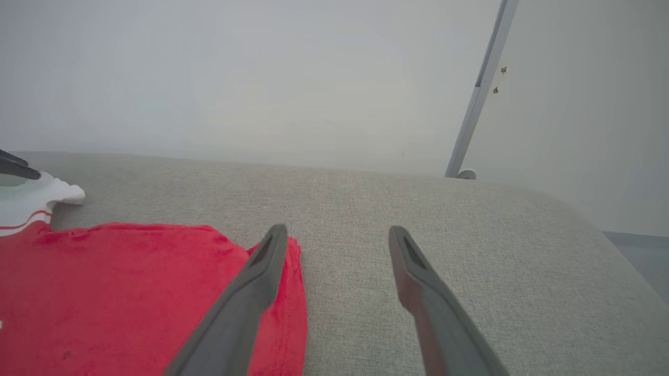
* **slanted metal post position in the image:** (481, 89)
